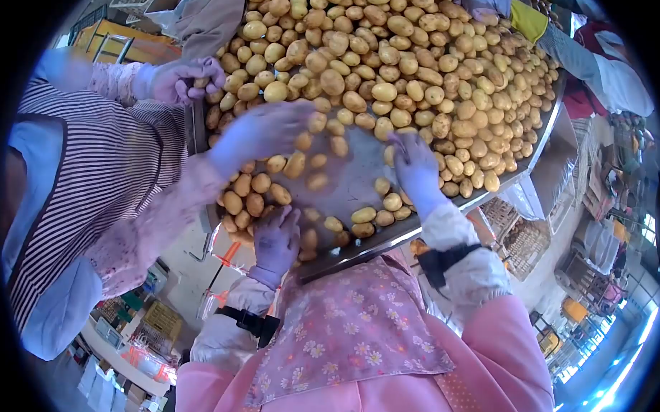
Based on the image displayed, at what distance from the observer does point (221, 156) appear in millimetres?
272

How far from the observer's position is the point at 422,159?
34.2 cm

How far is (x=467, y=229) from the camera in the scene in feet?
1.028

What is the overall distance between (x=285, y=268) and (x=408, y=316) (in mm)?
254

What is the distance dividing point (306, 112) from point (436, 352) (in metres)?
0.380

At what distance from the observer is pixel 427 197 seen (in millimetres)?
347

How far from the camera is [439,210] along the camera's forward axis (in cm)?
33.4

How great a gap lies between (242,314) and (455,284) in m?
0.369

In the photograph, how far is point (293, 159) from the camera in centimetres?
44.3

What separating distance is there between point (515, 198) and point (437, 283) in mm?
538

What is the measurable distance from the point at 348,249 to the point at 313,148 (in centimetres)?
25.4

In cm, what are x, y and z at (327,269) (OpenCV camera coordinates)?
(-0.6, 14.6, 49.6)

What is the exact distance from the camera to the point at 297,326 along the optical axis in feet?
0.901

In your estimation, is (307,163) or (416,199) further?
(307,163)

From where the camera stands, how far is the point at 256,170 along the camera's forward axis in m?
0.471

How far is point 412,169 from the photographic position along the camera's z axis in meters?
0.358

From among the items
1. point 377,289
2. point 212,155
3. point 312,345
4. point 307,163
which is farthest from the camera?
point 307,163

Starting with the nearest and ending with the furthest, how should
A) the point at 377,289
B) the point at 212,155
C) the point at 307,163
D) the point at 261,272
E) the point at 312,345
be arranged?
1. the point at 312,345
2. the point at 212,155
3. the point at 377,289
4. the point at 261,272
5. the point at 307,163

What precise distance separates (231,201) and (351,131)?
30.4 centimetres

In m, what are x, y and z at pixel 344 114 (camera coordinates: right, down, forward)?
(0.028, -0.189, 0.425)

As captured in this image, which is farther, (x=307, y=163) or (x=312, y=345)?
(x=307, y=163)

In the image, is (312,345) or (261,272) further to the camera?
(261,272)

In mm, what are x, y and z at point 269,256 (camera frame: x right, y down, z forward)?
(-120, 98, 412)
